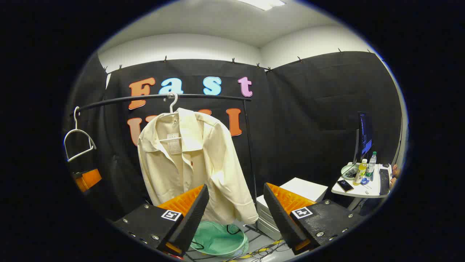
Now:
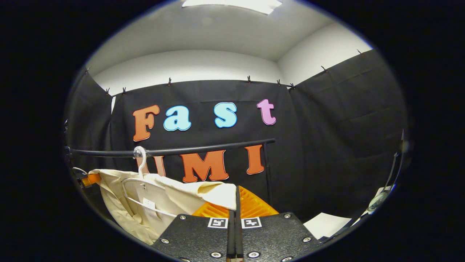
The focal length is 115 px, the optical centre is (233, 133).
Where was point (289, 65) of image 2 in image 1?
[271, 52]
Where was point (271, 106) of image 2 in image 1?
[250, 82]
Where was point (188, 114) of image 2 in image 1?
[181, 84]
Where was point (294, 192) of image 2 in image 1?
[268, 156]
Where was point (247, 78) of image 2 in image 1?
[232, 60]
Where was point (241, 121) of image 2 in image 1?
[224, 92]
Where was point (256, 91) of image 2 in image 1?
[238, 70]
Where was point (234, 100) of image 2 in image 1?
[219, 75]
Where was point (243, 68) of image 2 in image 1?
[230, 51]
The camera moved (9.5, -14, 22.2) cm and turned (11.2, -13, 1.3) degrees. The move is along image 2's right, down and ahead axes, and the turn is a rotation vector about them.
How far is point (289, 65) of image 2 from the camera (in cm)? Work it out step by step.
Same point in image 1: (271, 52)
Lens distortion: too large to triangulate
Depth ≈ 165.6 cm
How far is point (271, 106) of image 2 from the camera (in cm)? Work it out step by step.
Same point in image 1: (250, 82)
Lens distortion: too large to triangulate
Depth ≈ 110.8 cm
